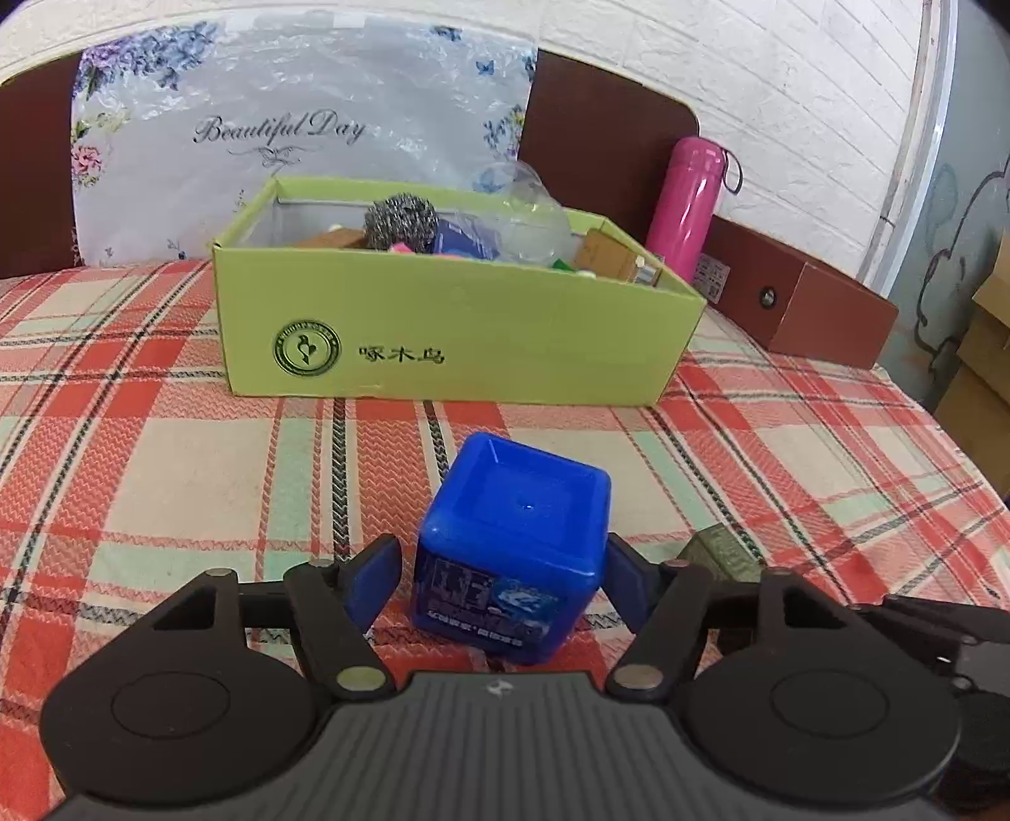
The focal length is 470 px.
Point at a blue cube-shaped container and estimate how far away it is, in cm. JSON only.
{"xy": [515, 542], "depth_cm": 12.2}
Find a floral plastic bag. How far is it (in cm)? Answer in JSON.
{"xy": [296, 132], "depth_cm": 35.0}
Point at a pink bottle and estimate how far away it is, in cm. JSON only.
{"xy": [684, 206], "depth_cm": 43.4}
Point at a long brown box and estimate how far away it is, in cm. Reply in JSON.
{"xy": [802, 296], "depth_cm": 41.1}
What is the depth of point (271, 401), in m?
0.237
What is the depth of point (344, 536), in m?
0.181
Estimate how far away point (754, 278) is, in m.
0.456
